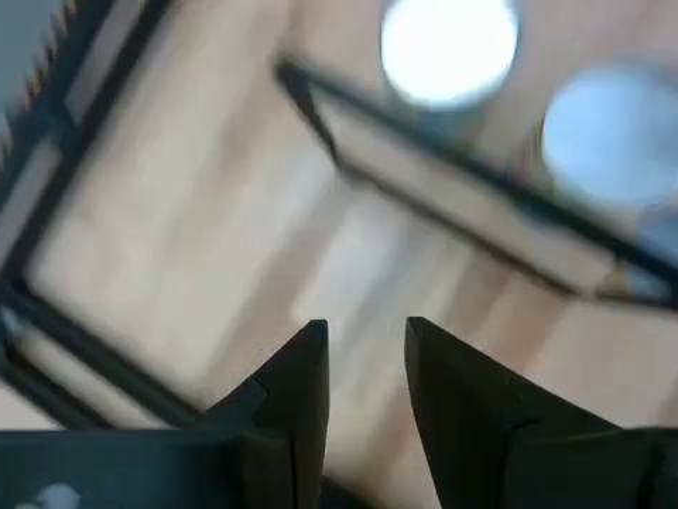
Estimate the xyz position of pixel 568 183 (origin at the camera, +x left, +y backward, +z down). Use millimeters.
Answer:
(-105, -213, -33)

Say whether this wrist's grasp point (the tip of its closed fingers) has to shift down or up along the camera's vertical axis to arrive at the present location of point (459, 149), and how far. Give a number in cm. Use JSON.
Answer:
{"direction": "up", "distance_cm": 6.1}

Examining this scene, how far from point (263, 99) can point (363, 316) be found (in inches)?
7.81

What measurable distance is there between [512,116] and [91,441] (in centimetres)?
32.8

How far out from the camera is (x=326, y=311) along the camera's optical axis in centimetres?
36.8

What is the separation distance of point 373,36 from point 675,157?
0.25 m

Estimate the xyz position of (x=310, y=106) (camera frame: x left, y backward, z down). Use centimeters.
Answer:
(1.6, -24.9, -8.0)

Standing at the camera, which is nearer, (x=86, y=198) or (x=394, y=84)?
(x=394, y=84)

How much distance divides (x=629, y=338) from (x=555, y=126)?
0.21m

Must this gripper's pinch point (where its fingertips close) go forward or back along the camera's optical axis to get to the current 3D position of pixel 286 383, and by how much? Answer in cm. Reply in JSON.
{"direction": "back", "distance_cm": 3.8}

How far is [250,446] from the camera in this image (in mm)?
39

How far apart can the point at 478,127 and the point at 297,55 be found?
166 millimetres

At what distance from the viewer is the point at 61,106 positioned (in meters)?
0.38

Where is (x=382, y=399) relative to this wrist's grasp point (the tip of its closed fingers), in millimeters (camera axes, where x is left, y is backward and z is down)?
(-27, -250, 94)

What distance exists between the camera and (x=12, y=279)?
396 mm

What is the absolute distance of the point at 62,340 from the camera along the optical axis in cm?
39.0

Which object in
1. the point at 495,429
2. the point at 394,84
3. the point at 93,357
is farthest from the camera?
the point at 93,357

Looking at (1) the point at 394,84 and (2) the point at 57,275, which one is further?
(2) the point at 57,275

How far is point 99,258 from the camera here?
397 millimetres

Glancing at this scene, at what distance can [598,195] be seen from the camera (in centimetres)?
21.1

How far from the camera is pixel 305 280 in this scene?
0.37m

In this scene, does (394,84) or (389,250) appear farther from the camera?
(389,250)

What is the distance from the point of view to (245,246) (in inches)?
14.96

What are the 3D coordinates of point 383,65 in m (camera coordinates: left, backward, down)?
(-0.022, -0.232, -0.095)

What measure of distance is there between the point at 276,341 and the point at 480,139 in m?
0.22

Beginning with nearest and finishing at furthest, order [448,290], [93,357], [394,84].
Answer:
[394,84], [448,290], [93,357]

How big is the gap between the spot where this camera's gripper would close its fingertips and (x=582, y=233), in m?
0.11
